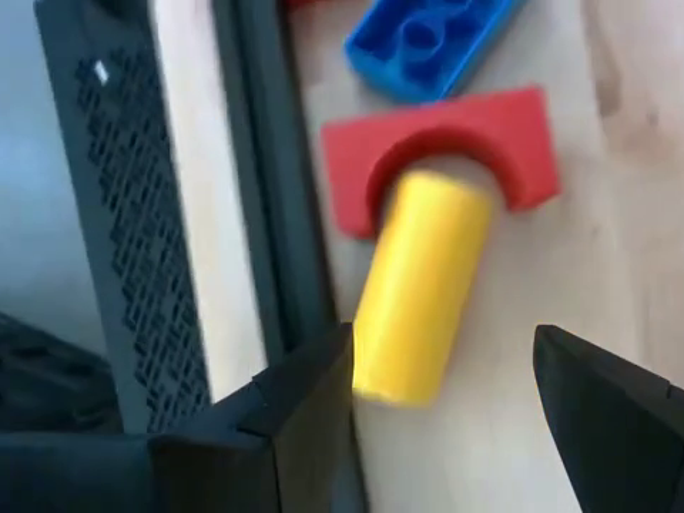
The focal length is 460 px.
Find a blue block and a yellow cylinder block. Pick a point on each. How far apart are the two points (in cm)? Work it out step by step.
Blue block: pixel (418, 44), depth ≈ 13.3 cm
Yellow cylinder block: pixel (436, 221), depth ≈ 12.2 cm
Difference across the image ≈ 5.2 cm
Depth difference = 13.3 - 12.2 = 1.1 cm
Distance = √(difference across the image² + depth difference²) = √(5.2² + 1.1²) = 5.3 cm
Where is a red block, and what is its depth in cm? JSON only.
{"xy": [490, 127], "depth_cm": 12.3}
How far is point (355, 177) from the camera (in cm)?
12.3
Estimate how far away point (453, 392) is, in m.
0.15
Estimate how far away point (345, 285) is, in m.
0.15
